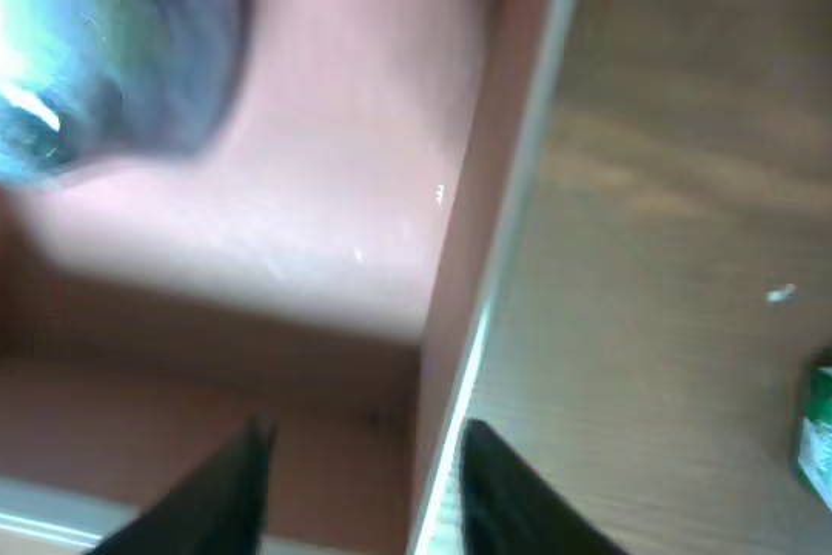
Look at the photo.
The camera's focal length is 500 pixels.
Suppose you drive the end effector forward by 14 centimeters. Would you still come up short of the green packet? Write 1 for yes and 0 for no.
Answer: 0
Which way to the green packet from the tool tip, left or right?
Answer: right
